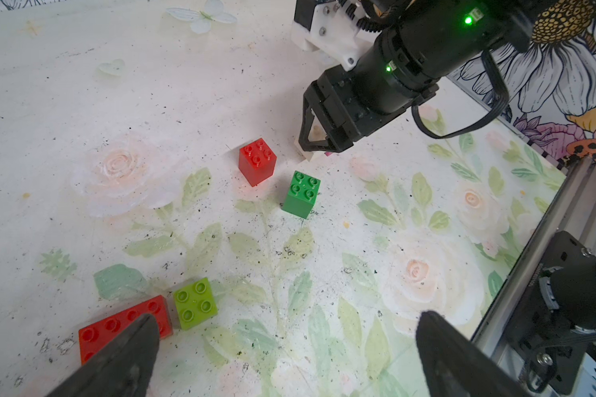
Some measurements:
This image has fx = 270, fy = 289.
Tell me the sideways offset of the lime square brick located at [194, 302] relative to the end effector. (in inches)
3.3 in to the left
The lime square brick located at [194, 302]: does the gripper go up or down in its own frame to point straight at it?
down
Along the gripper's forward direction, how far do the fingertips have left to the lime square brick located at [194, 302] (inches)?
4.0 in
